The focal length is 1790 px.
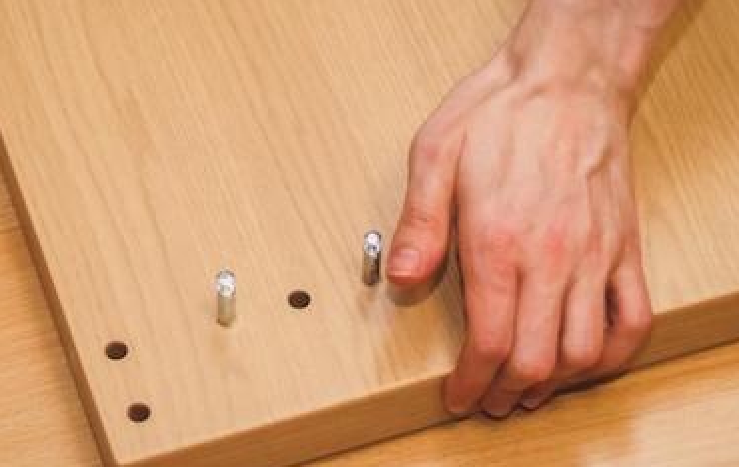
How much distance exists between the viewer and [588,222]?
91 centimetres

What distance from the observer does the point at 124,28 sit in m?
1.00

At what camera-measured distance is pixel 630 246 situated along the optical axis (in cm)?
92

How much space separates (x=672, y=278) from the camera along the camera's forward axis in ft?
3.11

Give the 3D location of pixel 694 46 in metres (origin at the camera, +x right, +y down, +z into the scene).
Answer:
(0.19, -0.11, 1.03)

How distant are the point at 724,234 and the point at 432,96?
18cm

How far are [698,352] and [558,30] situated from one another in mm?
190

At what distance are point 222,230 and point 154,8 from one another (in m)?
0.15

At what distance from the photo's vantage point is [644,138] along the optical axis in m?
0.99

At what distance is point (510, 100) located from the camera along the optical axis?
93cm

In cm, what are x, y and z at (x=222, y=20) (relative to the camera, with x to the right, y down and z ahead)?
(-8, -12, 101)

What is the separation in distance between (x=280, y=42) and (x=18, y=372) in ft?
0.77

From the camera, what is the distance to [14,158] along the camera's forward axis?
3.14 feet

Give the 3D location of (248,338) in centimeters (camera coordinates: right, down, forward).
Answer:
(-6, 5, 92)

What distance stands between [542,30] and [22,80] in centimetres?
29

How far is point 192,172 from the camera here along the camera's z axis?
960 mm

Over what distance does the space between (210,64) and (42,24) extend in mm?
98

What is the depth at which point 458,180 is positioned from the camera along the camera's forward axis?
92cm
